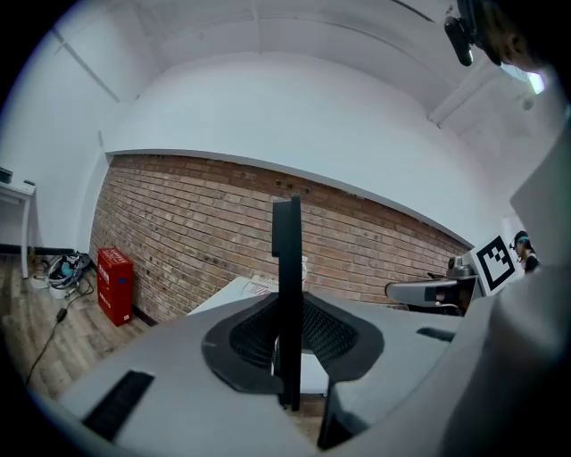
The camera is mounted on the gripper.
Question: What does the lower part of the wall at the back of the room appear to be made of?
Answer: It appears to be made of brick.

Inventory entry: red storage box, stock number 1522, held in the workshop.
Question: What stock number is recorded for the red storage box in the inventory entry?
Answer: The recorded stock number is 1522.

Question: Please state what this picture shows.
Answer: The picture shows a wide-angle view past the pale body and black fingers of a gripper, with a room containing a brick wall, a red box and a wooden-looking floor beyond.

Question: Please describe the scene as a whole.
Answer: The scene is an indoor room with high white upper walls, viewed through a fisheye lens. A gripper with black parts occupies the foreground, and a black-and-white square marker is visible on the right. On the left, a red box stands on the floor near a collection of cables and part of a white table.

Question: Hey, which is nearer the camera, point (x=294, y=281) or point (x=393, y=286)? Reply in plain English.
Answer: Point (x=294, y=281) is the nearer one.

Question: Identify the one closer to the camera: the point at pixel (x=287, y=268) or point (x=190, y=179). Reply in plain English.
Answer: Closer: the point at pixel (x=287, y=268)

